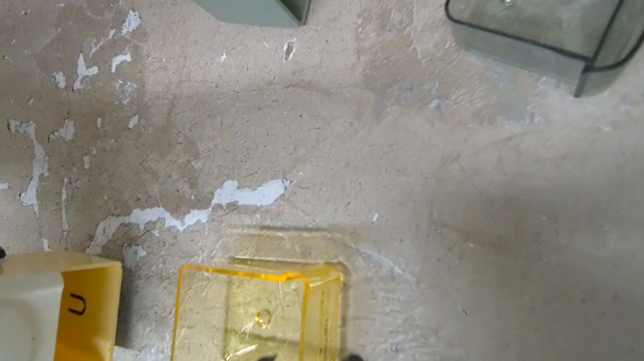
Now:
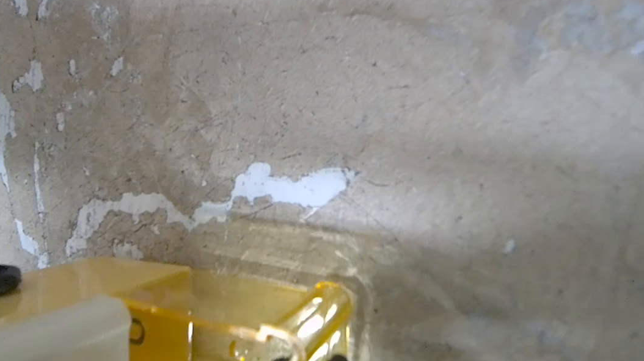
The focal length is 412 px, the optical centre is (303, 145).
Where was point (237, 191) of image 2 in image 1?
[215, 200]
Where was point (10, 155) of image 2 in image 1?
[42, 189]
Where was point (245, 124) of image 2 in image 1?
[221, 156]
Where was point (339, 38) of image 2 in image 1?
[280, 100]
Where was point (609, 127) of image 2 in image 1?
[421, 146]
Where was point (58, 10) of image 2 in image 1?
[90, 84]
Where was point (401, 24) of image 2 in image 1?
[315, 92]
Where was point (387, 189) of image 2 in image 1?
[308, 190]
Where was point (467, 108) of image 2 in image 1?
[351, 139]
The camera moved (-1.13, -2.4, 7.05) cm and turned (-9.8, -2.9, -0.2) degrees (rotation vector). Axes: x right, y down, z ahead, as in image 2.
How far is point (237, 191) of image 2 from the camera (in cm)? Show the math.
In image 1: (215, 200)
Lens distortion: small
Corrected for the turn = (215, 200) rotated by (9.8, 2.9, 0.2) degrees = (237, 129)
Disparity in y = 129 - 191 = -62 px
Pixels from centre = 129 - 145 = -16 px
Depth = (focal length · move down - pixels from centre · move ahead) / disparity = (412 · (-2.4) - (-16) · 7.05) / (-62) = (-988.8 - (-112.8)) / (-62) = -876 / (-62) = 14.1 cm
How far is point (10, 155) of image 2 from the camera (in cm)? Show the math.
In image 1: (42, 189)
Lens distortion: small
Corrected for the turn = (42, 189) rotated by (9.8, 2.9, 0.2) degrees = (71, 117)
Disparity in x = 71 - 10 = 61 px
Pixels from centre = 71 - 303 = -232 px
Depth = (focal length · move right - pixels from centre · move ahead) / disparity = (412 · (-1.13) - (-232) · 7.05) / 61 = (-465.56 - (-1635.6)) / 61 = 1170.04 / 61 = 19.2 cm
